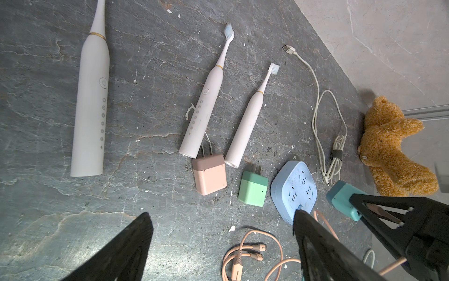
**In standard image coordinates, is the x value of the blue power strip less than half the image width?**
no

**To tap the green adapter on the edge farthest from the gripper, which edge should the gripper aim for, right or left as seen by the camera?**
right

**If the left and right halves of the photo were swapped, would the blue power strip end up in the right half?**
no

